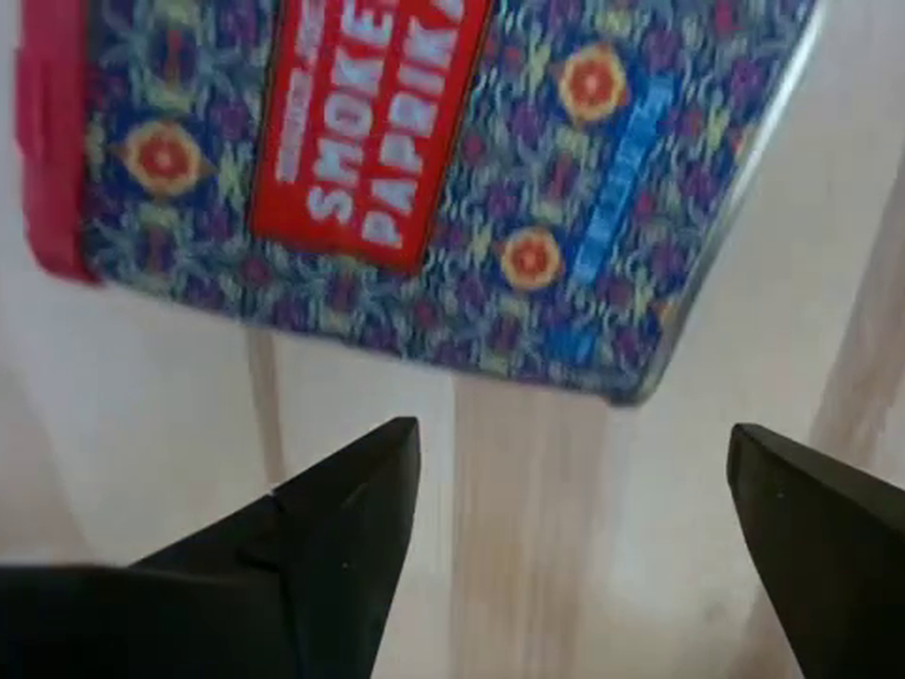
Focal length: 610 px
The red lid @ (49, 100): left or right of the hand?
left
